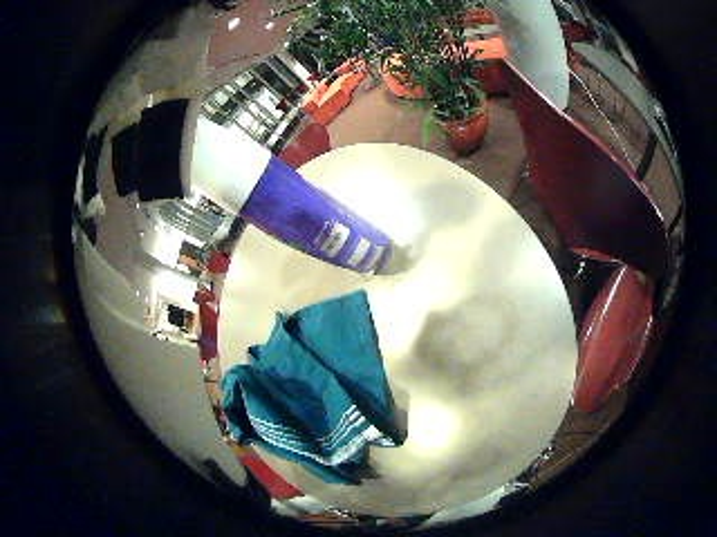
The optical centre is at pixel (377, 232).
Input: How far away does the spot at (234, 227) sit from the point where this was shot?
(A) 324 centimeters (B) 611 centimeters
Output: (A) 324 centimeters
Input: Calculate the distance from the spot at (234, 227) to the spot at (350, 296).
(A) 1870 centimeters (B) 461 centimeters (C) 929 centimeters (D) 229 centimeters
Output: (B) 461 centimeters
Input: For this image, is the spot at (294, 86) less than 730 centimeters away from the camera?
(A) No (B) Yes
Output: (B) Yes
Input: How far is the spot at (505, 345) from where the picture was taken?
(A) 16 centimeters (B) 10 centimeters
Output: (B) 10 centimeters
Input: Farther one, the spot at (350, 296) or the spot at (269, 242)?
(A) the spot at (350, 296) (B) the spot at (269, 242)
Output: (B) the spot at (269, 242)
